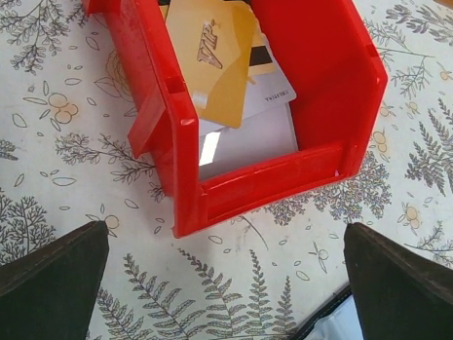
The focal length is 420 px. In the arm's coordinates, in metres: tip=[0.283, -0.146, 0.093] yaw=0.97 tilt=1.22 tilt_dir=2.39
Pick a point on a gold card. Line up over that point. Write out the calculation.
Gold card: at (211, 25)
Where the gripper would land: (164, 260)
Gap right in the image ≈ 0.014 m
Gap up in the image ≈ 0.137 m
Image right, in the arm's axes = (cos(yaw), sin(yaw)) = (cos(0.97), sin(0.97)) = (0.565, 0.825)
Image up, in the arm's axes = (-sin(yaw), cos(yaw)) = (-0.825, 0.565)
Move = gap right × image right + gap up × image up = 0.014 × (0.565, 0.825) + 0.137 × (-0.825, 0.565) = (-0.105, 0.089) m
Target = tip + move = (0.283, -0.146) + (-0.105, 0.089) = (0.178, -0.057) m
Length of the move = √((-0.105)² + 0.089²) = 0.138 m
Already lined up (within 0.02 m)? 0.138 ≥ 0.02, so no
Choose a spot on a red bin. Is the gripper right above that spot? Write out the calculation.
Red bin: at (312, 25)
Where the gripper would land: (164, 260)
Gap right in the image ≈ 0.065 m
Gap up in the image ≈ 0.130 m
Image right, in the arm's axes = (cos(yaw), sin(yaw)) = (cos(0.97), sin(0.97)) = (0.565, 0.825)
Image up, in the arm's axes = (-sin(yaw), cos(yaw)) = (-0.825, 0.565)
Move = gap right × image right + gap up × image up = 0.065 × (0.565, 0.825) + 0.130 × (-0.825, 0.565) = (-0.071, 0.127) m
Target = tip + move = (0.283, -0.146) + (-0.071, 0.127) = (0.212, -0.019) m
Length of the move = √((-0.071)² + 0.127²) = 0.145 m
Lined up (within 0.02 m)? 0.145 ≥ 0.02, so no
